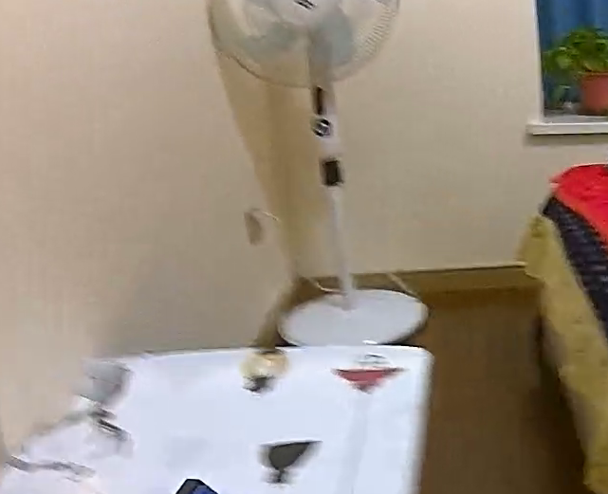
[request] Need depth of point [531, 461] from the camera.
[reply] From the lens, point [531, 461] is about 97.4 cm away.
[request] Point [170, 98] is how far from the camera?
[reply] From the viewpoint of this photo, point [170, 98] is 112.8 cm away.
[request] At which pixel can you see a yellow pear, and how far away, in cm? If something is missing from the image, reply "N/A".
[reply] N/A
